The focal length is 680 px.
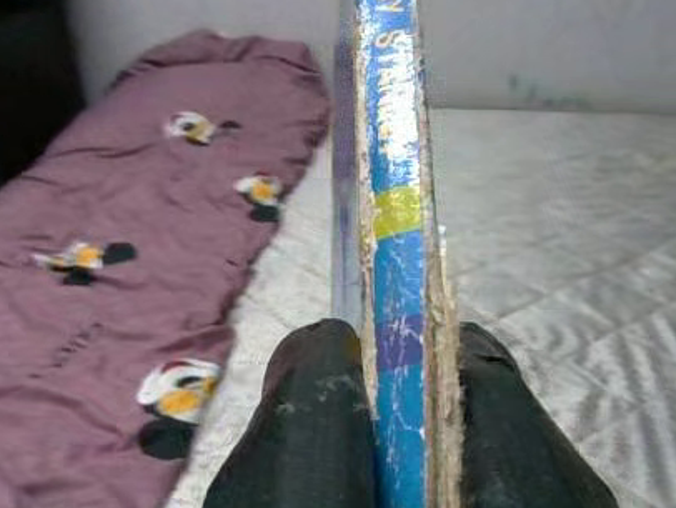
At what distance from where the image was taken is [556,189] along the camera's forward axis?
1.113 m

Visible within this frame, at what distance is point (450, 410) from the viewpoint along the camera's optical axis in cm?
6.8

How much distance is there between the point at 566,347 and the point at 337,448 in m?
0.731

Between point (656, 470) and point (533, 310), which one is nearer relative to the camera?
point (656, 470)

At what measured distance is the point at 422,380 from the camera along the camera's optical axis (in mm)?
70

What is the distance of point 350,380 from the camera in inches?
2.83

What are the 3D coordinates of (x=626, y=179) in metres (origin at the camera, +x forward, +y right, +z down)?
(1.138, 0.481, -0.124)

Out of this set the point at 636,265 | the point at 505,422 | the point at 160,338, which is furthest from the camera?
the point at 636,265

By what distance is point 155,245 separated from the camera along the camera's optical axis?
3.121 feet

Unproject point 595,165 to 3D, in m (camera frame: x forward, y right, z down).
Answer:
(1.194, 0.448, -0.153)

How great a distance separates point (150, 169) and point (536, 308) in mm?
690

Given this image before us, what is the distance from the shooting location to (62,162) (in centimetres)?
121.0

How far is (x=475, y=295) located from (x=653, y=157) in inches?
23.01

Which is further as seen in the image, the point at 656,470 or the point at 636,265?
the point at 636,265

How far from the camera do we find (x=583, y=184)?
112.3 centimetres

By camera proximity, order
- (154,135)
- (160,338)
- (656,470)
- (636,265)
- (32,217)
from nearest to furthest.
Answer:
(656,470) → (160,338) → (636,265) → (32,217) → (154,135)

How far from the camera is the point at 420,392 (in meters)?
0.069

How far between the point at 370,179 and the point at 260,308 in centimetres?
76.0

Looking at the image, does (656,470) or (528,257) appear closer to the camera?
(656,470)

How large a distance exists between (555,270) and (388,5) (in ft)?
2.698

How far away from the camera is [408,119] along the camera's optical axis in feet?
0.323

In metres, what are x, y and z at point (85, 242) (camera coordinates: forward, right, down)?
(0.963, -0.357, -0.015)

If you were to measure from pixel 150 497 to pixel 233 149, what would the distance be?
76.1 centimetres
